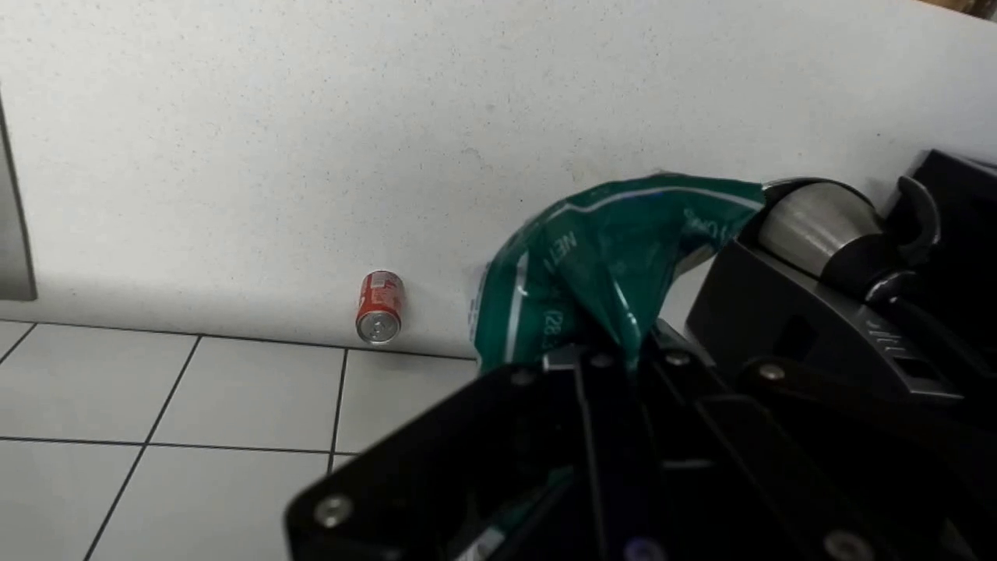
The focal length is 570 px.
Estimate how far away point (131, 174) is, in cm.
68.3
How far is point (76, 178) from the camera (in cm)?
67.7
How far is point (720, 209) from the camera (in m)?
0.143
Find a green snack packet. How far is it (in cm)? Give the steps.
Position in the image: (579, 275)
Endpoints: (540, 213), (659, 308)
Size in the image = sqrt((659 - 540)^2 + (308 - 213)^2) = 152 px
Physical size ≈ 4.0 cm
Distance from the camera = focal length * physical size / size in the image = 570 * 4.0 / 152 = 15.0 cm
